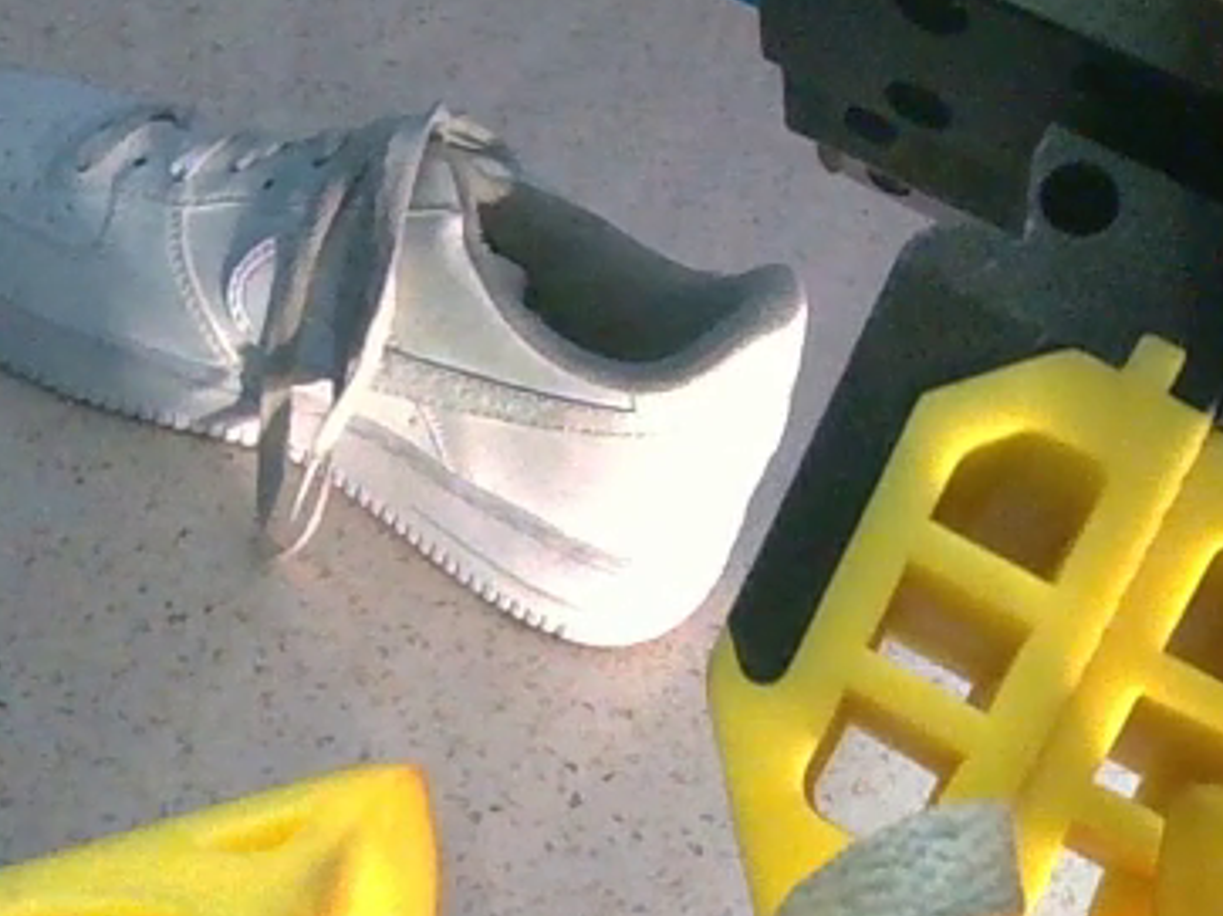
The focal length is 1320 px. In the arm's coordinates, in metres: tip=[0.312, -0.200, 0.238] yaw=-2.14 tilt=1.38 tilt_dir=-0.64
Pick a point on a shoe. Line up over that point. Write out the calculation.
Shoe: at (437, 339)
Where the gripper would land: (798, 853)
Offset right in the picture ≈ -0.048 m
Offset up in the picture ≈ 0.211 m
Picture right, in the arm's axes = (cos(yaw), sin(yaw)) = (cos(-2.14), sin(-2.14)) = (-0.539, -0.842)
Picture up, in the arm's axes = (-sin(yaw), cos(yaw)) = (0.842, -0.539)
Move = offset right × picture right + offset up × picture up = -0.048 × (-0.539, -0.842) + 0.211 × (0.842, -0.539) = (0.204, -0.073) m
Goal = tip + move = (0.312, -0.200) + (0.204, -0.073) = (0.516, -0.273) m
Length of the move = √(0.204² + (-0.073)²) = 0.217 m
Lined up already (within 0.02 m)? 0.217 ≥ 0.02, so no
